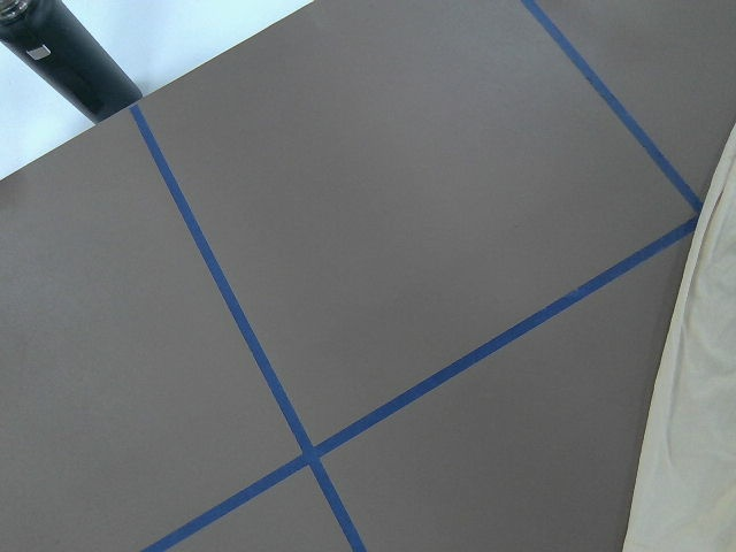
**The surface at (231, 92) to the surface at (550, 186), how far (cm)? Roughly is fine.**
33 centimeters

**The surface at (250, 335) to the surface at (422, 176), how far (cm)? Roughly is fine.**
22 centimeters

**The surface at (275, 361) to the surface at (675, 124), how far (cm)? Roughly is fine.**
42 centimeters

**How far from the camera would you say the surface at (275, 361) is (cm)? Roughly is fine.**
47 centimeters

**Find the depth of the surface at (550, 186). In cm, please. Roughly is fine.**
49 centimeters

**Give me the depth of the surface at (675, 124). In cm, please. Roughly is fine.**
49 centimeters

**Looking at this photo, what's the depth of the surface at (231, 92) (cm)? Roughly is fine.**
55 centimeters

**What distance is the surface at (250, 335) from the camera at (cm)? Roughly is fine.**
48 centimeters

